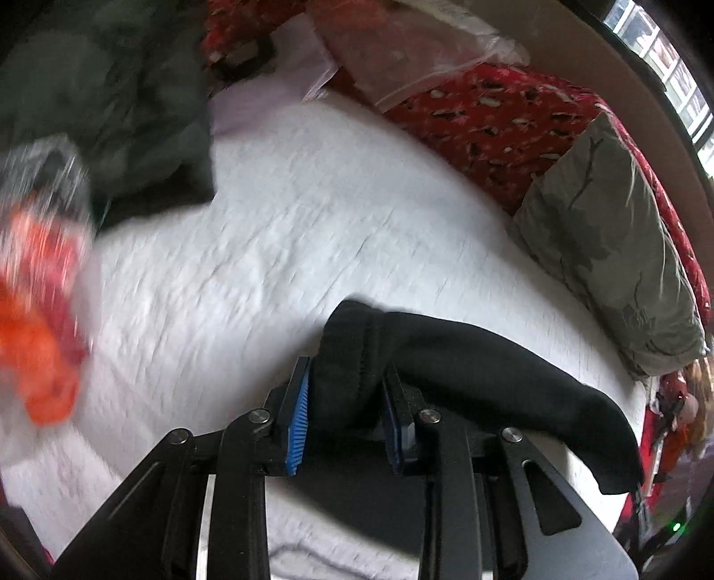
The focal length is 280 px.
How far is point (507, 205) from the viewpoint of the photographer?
1.306 ft

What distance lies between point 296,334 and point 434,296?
5.75 inches

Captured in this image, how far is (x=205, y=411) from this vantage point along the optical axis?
0.590ft

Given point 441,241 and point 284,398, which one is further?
point 441,241

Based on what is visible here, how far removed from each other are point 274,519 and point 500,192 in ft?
1.763

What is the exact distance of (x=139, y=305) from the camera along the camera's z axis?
0.196 metres

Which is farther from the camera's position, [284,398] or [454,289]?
[454,289]

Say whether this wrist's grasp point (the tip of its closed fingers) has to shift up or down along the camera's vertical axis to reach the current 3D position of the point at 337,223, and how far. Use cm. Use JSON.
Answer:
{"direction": "up", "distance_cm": 10.6}

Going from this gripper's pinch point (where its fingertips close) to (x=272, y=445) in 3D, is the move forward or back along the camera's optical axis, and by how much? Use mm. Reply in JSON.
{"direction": "back", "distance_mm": 64}

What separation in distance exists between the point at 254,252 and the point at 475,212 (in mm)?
303

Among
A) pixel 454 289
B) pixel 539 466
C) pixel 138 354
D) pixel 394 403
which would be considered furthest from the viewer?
pixel 454 289

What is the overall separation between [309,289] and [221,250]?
0.093 metres

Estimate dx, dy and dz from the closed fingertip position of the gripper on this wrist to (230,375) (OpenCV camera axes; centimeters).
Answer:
(-9.5, 3.2, 6.8)

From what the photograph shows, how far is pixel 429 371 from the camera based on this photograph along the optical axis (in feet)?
0.468

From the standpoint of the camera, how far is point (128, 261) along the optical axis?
206mm

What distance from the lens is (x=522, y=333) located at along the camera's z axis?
0.290 metres

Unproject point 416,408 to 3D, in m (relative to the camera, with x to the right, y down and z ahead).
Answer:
(0.022, 0.038, 0.082)

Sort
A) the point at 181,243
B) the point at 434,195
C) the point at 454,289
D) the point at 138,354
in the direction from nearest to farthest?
the point at 138,354
the point at 181,243
the point at 454,289
the point at 434,195

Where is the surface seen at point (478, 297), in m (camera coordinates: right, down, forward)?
(0.150, 0.006, 0.290)

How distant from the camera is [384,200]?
311mm

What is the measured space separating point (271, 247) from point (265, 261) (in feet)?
0.054

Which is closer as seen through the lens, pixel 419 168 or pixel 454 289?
pixel 454 289

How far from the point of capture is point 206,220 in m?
0.245

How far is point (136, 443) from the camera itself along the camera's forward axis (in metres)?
0.150

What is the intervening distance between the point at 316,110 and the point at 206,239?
0.279 m

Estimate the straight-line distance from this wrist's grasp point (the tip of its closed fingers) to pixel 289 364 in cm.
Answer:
9.7

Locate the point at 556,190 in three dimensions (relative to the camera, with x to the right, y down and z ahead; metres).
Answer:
(0.310, -0.152, 0.299)
